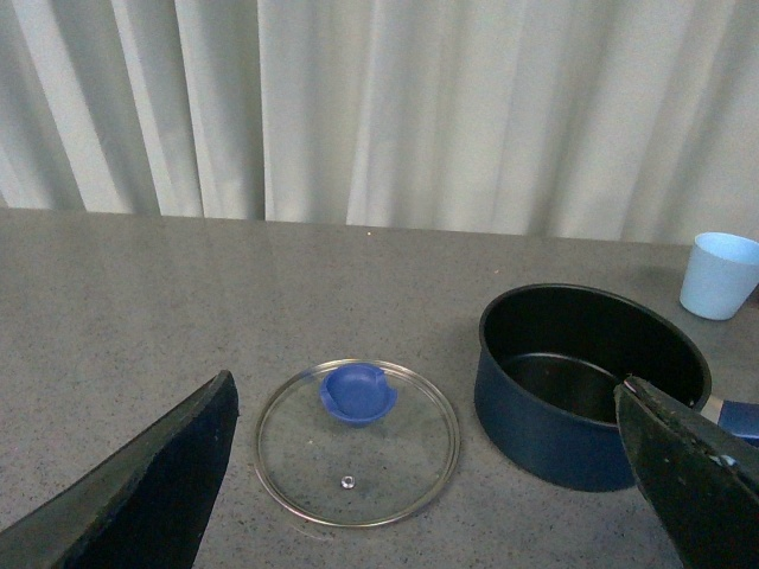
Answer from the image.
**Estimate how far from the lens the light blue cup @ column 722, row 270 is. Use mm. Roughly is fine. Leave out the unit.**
512

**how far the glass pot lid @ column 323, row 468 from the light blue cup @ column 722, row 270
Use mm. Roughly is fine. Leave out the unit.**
472

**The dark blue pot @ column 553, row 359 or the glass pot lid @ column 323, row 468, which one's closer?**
glass pot lid

